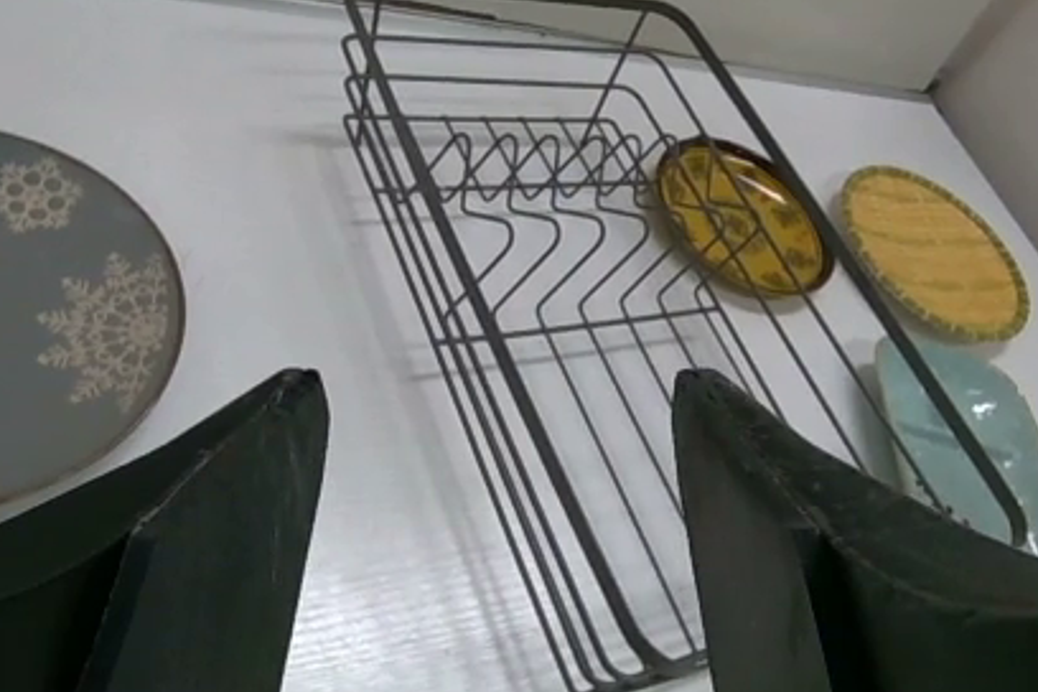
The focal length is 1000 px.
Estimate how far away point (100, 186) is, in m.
0.507
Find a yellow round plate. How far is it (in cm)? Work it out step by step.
Pixel: (924, 242)
Edges: (854, 173), (1016, 335)
Span in the image = sqrt((1016 - 854)^2 + (335 - 173)^2) = 229 px
Real span ≈ 17.7 cm
Distance = focal length * real span / span in the image = 1000 * 17.7 / 229 = 77.3 cm
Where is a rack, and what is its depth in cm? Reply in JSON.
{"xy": [507, 146], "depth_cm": 68.7}
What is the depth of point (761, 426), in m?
0.114
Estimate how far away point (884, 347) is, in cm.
68.1
